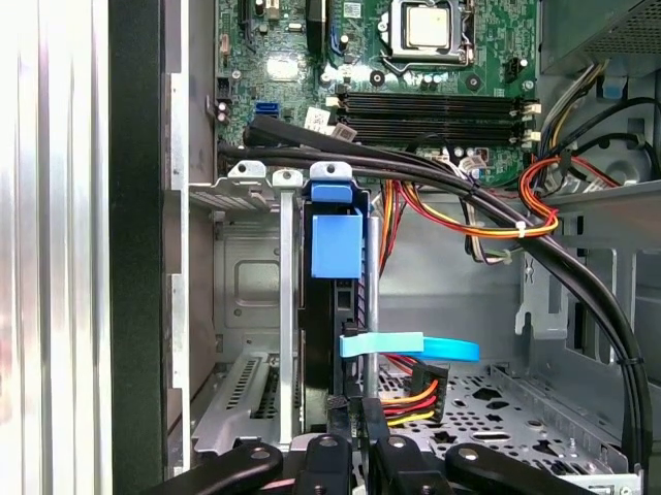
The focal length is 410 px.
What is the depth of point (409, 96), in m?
0.303
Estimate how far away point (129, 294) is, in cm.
14.8
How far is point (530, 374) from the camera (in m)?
0.323
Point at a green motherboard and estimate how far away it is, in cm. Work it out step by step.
Location: (264, 64)
Edge pixels: (217, 72), (534, 72)
Size in the image = 534 - 217 = 317 px
Real size ≈ 24.4 cm
Depth = focal length × real size / size in the image = 410 × 24.4 / 317 = 31.6 cm
